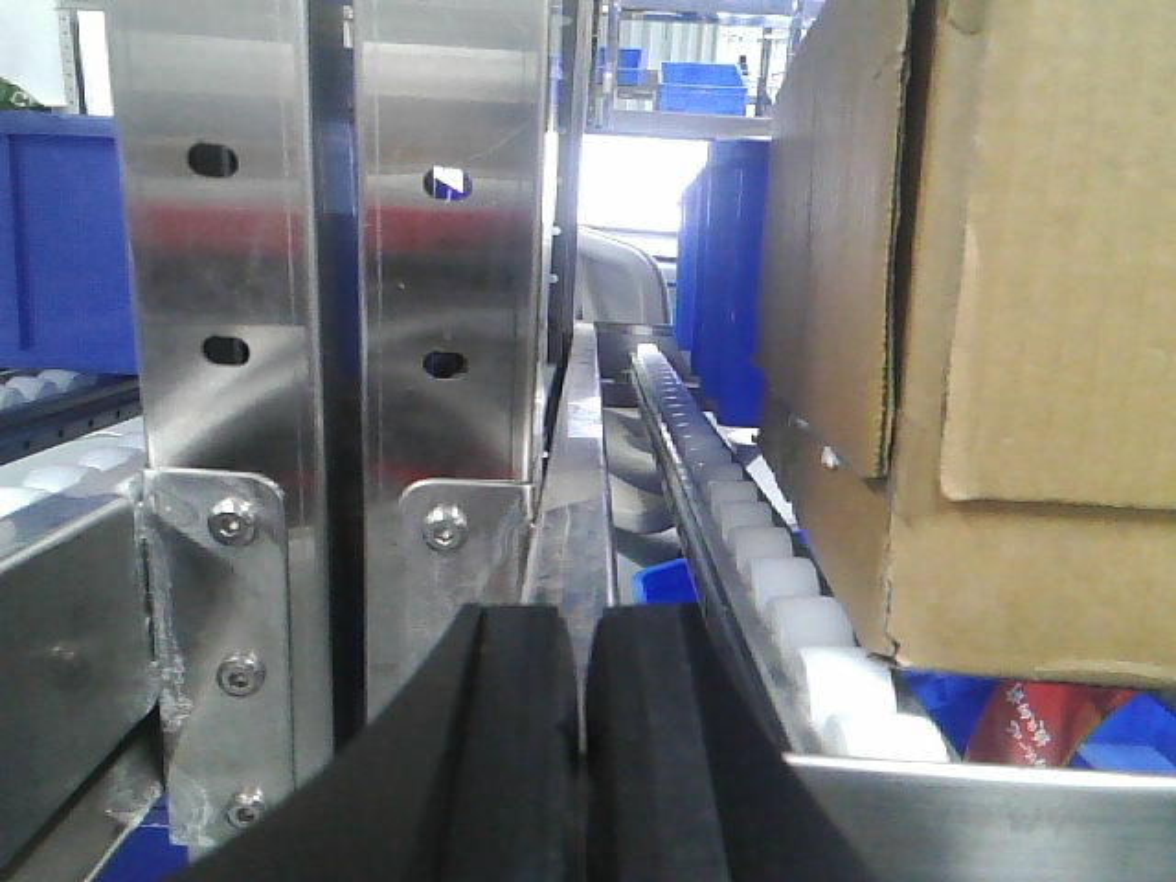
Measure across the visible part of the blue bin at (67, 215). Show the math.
Real size: about 18.3 cm
Endpoints: (67, 116), (67, 368)
Apparent size = 368 - 116 = 252 px
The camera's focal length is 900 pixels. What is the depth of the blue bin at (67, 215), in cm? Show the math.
Depth = focal length * real size / apparent size = 900 * 18.3 / 252 = 65.4 cm
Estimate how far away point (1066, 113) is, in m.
0.208
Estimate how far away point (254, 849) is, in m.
0.062
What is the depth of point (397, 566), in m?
0.265
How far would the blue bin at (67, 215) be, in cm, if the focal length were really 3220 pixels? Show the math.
Depth = focal length * real size / apparent size = 3220 * 18.3 / 252 = 233.8 cm
